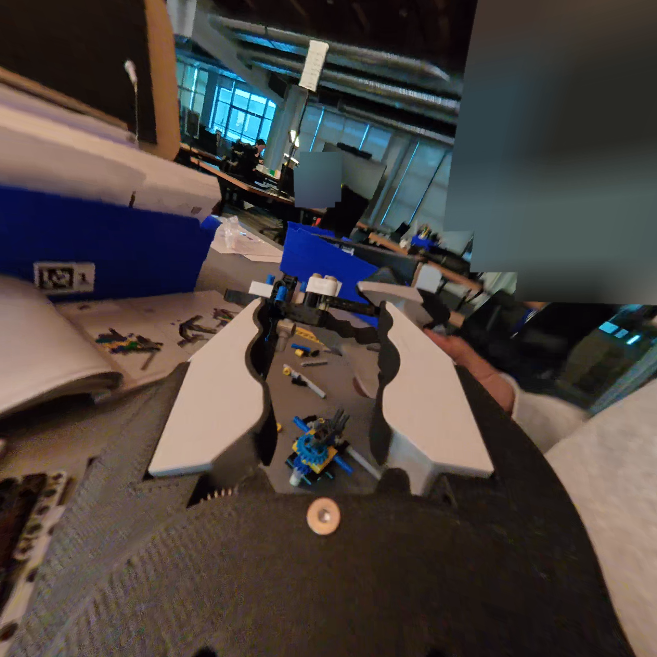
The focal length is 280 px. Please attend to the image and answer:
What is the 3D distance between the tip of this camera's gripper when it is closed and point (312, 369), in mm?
186

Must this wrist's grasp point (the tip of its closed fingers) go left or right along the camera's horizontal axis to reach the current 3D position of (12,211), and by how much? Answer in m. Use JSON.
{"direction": "left", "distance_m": 0.216}

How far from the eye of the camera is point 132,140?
35.6 centimetres

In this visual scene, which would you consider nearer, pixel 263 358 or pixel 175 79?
pixel 263 358

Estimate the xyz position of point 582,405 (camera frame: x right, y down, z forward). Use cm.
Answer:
(288.1, 87.6, 312.9)

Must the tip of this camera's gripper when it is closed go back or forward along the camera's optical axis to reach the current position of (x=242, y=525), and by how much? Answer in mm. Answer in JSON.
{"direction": "back", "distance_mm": 104}

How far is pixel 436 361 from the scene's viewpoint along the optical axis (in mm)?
93

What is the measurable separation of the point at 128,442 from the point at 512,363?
6.006 ft

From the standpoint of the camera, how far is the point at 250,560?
0.147 feet

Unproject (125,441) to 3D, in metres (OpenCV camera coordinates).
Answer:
(-0.049, 0.027, 0.067)

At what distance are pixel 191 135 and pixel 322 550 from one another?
16.130 feet

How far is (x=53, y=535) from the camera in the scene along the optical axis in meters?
0.121

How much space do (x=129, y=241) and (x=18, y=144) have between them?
3.70 inches

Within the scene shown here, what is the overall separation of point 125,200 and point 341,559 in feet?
0.991

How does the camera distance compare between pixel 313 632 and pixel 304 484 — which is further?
pixel 304 484

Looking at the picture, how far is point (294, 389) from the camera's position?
282 mm

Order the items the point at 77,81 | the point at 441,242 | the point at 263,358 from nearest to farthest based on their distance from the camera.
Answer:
the point at 263,358 → the point at 77,81 → the point at 441,242

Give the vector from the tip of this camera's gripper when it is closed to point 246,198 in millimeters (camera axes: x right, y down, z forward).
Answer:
(-703, -1100, 2212)

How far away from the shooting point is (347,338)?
0.203m

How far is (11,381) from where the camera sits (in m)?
0.152

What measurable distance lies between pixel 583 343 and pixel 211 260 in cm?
462.9

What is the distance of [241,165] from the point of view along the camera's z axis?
228.1cm

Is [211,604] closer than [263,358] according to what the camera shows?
Yes

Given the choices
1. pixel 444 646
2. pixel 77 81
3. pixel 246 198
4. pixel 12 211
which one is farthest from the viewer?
pixel 246 198

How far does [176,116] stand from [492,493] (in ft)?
1.879

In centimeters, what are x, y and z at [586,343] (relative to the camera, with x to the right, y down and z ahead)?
(328.8, 19.0, 351.5)

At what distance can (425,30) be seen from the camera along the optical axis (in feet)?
11.307
